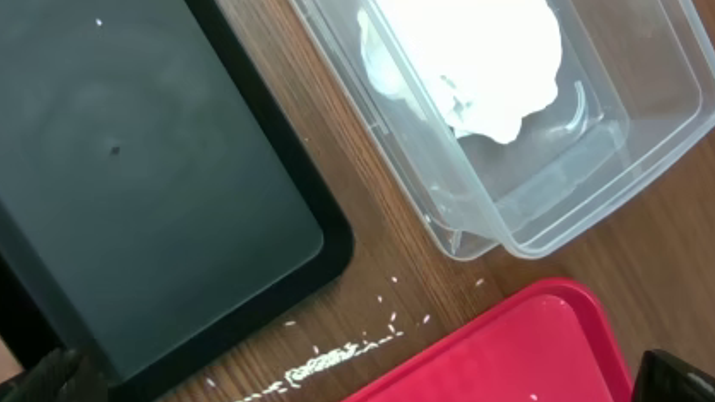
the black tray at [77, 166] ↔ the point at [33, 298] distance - 0.080m
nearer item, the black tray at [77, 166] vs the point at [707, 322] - the black tray at [77, 166]
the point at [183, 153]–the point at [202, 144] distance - 0.012m
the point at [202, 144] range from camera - 0.348m
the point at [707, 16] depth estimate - 0.462m
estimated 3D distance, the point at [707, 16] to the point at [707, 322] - 0.262m
